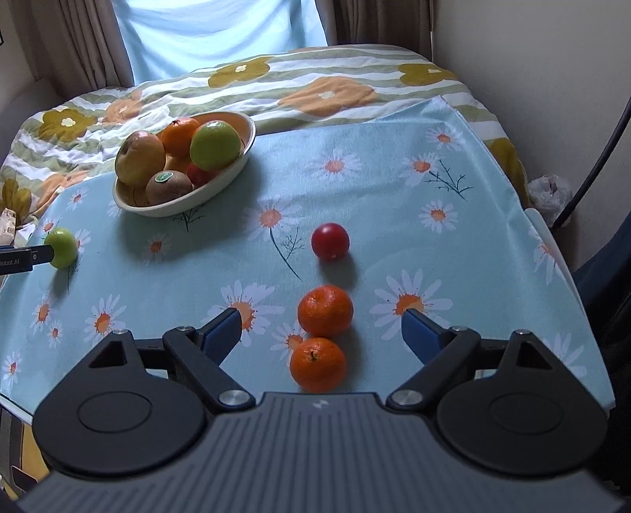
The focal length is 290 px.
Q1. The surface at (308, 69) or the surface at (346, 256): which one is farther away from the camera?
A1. surface at (308, 69)

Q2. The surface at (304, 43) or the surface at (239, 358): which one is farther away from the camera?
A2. surface at (304, 43)

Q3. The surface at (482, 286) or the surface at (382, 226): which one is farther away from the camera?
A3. surface at (382, 226)

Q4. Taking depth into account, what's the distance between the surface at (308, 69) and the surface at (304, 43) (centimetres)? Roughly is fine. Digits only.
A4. 62

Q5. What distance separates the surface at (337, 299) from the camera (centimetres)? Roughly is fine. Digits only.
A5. 20

